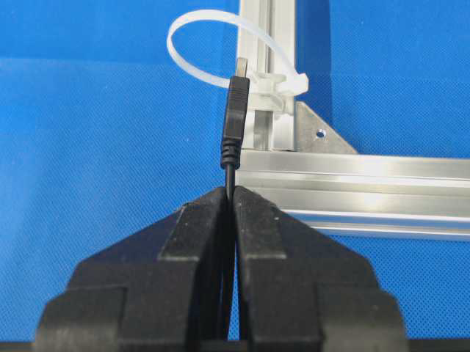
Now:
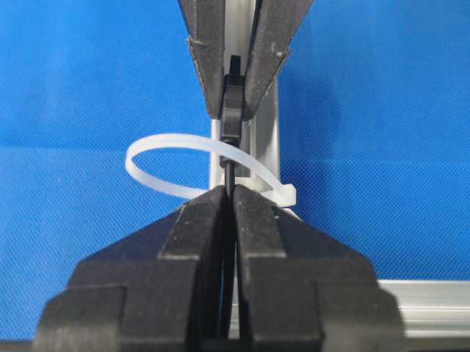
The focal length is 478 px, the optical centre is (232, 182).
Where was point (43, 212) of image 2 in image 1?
[91, 111]
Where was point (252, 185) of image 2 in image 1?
[272, 80]
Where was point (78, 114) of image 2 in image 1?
[123, 34]
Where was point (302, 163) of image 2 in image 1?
[317, 78]
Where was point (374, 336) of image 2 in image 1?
on the gripper
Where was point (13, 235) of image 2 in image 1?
[66, 129]
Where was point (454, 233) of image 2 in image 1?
[451, 137]
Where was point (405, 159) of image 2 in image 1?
[411, 76]
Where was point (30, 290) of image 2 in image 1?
[79, 171]
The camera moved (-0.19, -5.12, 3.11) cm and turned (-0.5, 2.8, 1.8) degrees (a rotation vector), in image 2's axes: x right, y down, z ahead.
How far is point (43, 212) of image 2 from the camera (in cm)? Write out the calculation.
Match in image 1: (91, 111)
Lens distortion: small
Without the rotation = (91, 111) rotated by (0.5, -2.8, -1.8) degrees = (63, 110)
Shift in y = 110 - 212 = -102 px
Pixels from centre = 110 - 182 = -72 px
Depth = (focal length * move down - pixels from centre * move ahead) / shift = (478 * (-5.12) - (-72) * 3.11) / (-102) = (-2447.36 - (-223.92)) / (-102) = -2223.44 / (-102) = 21.8 cm
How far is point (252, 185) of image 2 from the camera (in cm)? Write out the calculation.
Match in image 1: (272, 80)
Lens distortion: small
Without the rotation = (272, 80) rotated by (0.5, -2.8, -1.8) degrees = (245, 75)
Shift in y = 75 - 185 = -110 px
Pixels from centre = 75 - 182 = -107 px
Depth = (focal length * move down - pixels from centre * move ahead) / shift = (478 * (-5.12) - (-107) * 3.11) / (-110) = (-2447.36 - (-332.77)) / (-110) = -2114.59 / (-110) = 19.2 cm
